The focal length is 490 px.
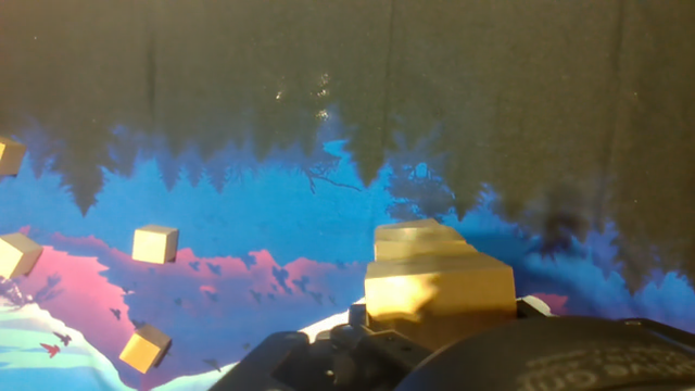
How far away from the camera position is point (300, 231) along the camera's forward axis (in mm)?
490

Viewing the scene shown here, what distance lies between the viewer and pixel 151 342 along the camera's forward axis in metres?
0.475

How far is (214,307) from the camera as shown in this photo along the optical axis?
19.57 inches

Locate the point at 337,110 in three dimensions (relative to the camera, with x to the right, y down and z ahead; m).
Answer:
(-0.017, -0.085, 0.479)

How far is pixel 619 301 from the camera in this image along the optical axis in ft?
1.612

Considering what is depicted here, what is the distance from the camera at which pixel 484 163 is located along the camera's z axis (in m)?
0.481

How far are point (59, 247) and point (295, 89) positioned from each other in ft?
0.933

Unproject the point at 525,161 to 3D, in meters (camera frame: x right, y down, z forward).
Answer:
(0.167, -0.035, 0.481)

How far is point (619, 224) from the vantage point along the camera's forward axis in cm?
48.6

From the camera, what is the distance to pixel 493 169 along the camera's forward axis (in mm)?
482

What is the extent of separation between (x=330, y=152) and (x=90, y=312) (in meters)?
0.291

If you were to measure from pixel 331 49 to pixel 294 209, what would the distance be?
0.159 m

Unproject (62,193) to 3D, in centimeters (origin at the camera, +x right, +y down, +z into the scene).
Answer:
(-28.9, -0.4, 48.9)

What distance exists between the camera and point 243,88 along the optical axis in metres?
0.478

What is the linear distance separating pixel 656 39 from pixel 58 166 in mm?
593

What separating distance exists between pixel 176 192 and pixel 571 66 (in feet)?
1.323

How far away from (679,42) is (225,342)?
53.3cm

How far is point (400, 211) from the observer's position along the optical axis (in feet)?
1.595
